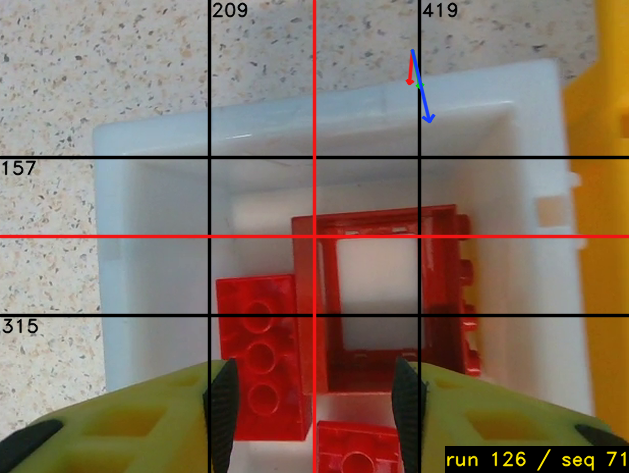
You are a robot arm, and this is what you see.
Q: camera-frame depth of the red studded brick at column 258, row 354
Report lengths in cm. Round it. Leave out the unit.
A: 15
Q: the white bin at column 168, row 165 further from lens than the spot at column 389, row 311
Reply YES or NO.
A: NO.
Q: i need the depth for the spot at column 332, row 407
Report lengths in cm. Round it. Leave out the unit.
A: 17
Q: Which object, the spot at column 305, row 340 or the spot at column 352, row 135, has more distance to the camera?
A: spot at column 305, row 340
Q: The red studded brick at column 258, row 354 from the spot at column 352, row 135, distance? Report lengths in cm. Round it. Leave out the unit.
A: 9
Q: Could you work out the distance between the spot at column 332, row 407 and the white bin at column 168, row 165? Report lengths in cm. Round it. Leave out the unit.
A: 12
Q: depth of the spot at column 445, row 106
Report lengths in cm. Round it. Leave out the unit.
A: 9
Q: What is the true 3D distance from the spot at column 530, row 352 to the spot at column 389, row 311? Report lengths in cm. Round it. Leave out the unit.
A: 7
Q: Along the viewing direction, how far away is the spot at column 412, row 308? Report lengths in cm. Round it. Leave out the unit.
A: 16
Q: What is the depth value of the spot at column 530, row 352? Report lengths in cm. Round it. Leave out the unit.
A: 10
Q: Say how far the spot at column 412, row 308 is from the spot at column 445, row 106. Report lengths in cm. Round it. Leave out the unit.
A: 9
